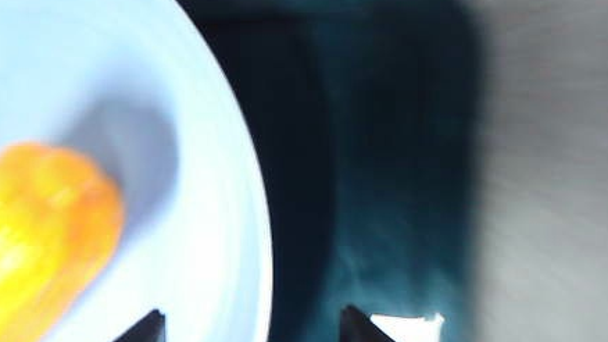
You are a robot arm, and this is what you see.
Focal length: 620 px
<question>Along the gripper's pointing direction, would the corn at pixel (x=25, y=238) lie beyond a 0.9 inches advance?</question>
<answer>Yes.</answer>
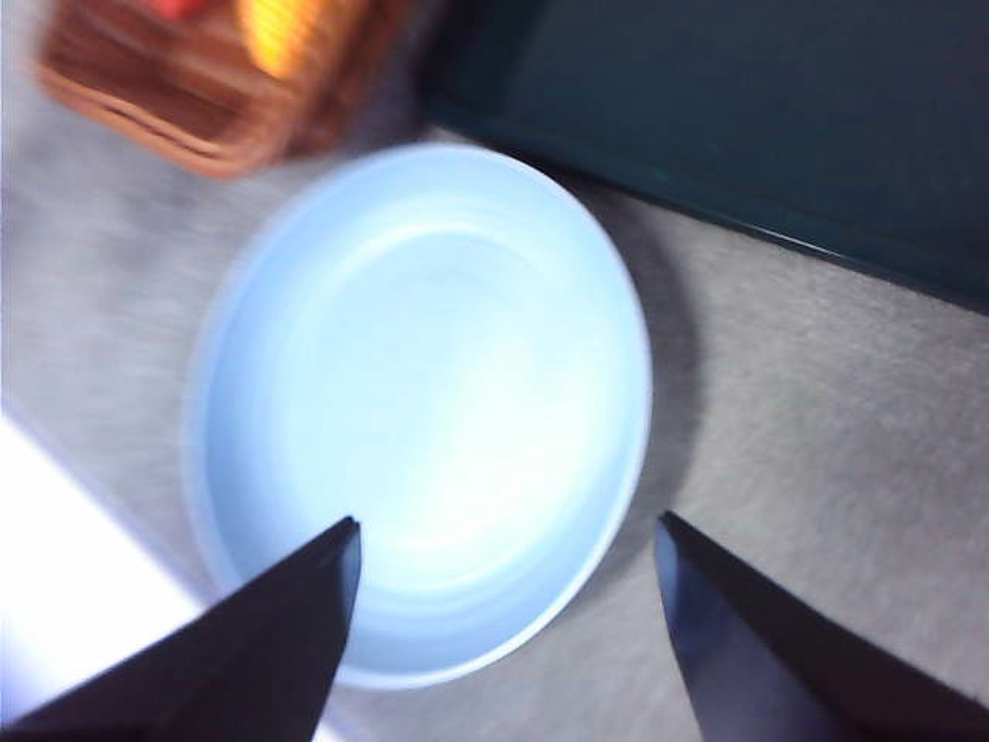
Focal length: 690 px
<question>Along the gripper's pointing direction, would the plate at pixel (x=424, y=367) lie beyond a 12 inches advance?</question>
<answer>No.</answer>
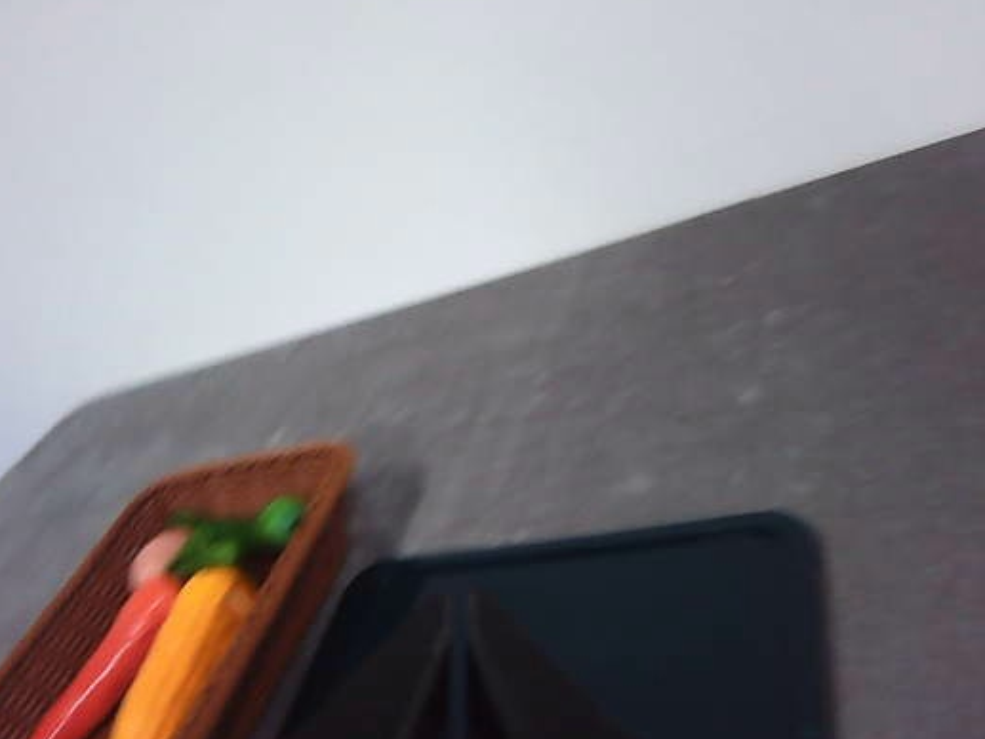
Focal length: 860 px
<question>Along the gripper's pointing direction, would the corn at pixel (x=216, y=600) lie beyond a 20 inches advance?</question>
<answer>No.</answer>
